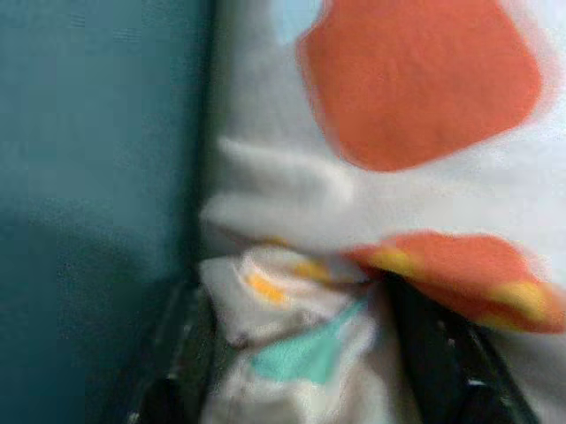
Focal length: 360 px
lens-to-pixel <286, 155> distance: 8 cm.
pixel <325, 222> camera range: 8 cm.
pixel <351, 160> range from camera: 8 cm.
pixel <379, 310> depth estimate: 8 cm.
